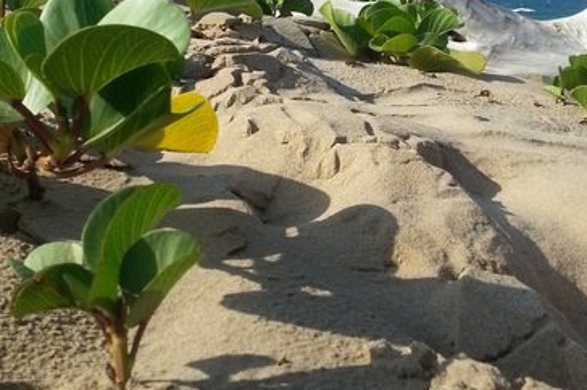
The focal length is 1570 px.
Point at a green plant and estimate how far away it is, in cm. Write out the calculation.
Position in the image: (112, 271)
Edge pixels: (16, 318), (179, 199)
Size in the image = √((179 − 16)² + (318 − 199)²) = 202 px
True size ≈ 12.0 cm
Depth = focal length × true size ÷ size in the image = 1570 × 12.0 ÷ 202 = 93.3 cm
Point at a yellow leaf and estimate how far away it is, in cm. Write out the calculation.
Position in the image: (183, 126)
Edge pixels: (134, 147), (215, 113)
Size in the image = √((215 − 134)² + (147 − 113)²) = 88 px
True size ≈ 5.8 cm
Depth = focal length × true size ÷ size in the image = 1570 × 5.8 ÷ 88 = 103.5 cm
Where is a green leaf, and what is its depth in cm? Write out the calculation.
Position in the image: (102, 57)
Edge pixels: (41, 73), (171, 42)
Size in the image = √((171 − 41)² + (73 − 42)²) = 134 px
True size ≈ 8.4 cm
Depth = focal length × true size ÷ size in the image = 1570 × 8.4 ÷ 134 = 98.4 cm
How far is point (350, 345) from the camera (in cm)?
96.5
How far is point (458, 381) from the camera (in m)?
0.951
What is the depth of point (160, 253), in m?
0.932
